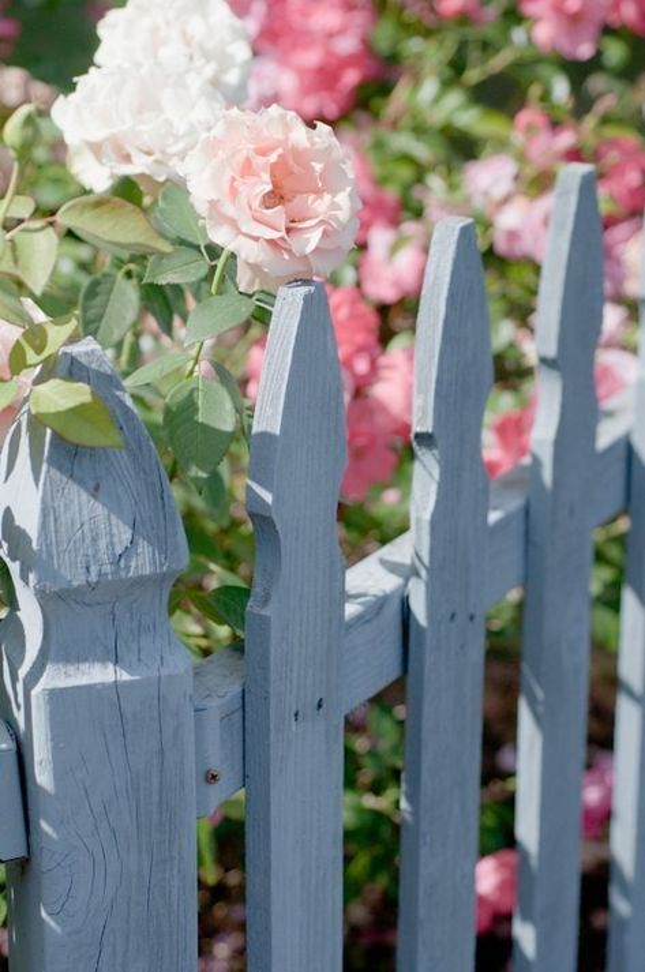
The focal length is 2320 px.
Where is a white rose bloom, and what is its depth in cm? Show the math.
Location: (134, 123)
Edge pixels: (64, 139), (222, 100)
Size in pixels = √((222 - 64)² + (139 - 100)²) = 163 px
Actual size ≈ 10.8 cm
Distance from the camera = focal length · actual size / size in pixels = 2320 · 10.8 / 163 = 153.7 cm
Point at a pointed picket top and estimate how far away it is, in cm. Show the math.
Location: (569, 295)
Edge pixels: (552, 436), (580, 164)
Size in pixels = √((580 - 552)² + (436 - 164)²) = 273 px
Actual size ≈ 21.0 cm
Distance from the camera = focal length · actual size / size in pixels = 2320 · 21.0 / 273 = 178.5 cm
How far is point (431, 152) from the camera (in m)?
2.368
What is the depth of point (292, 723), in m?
1.444
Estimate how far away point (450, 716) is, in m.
1.659
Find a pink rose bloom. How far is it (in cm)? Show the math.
Location: (274, 195)
Edge pixels: (221, 116), (329, 273)
Size in pixels = √((329 - 221)² + (273 - 116)²) = 191 px
Actual size ≈ 11.7 cm
Distance from the camera = focal length · actual size / size in pixels = 2320 · 11.7 / 191 = 142.1 cm
